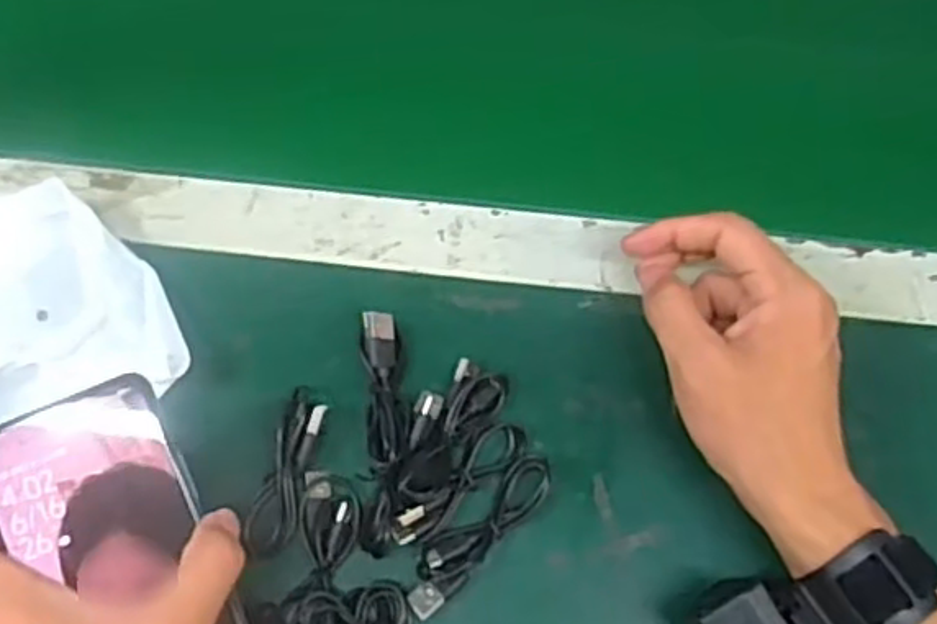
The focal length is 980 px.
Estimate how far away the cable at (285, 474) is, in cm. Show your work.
Opposite edges: (316, 397), (258, 560)
True size ~ 7.9 cm
Size in pixels = sqrt((316 - 258)**2 + (560 - 397)**2) = 173 px
Distance from the camera = focal length * true size / size in pixels = 980 * 7.9 / 173 = 44.8 cm
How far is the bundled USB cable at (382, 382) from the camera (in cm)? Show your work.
Opposite edges: (379, 311), (389, 468)
True size ~ 7.4 cm
Size in pixels = sqrt((389 - 379)**2 + (468 - 311)**2) = 157 px
Distance from the camera = focal length * true size / size in pixels = 980 * 7.4 / 157 = 46.2 cm
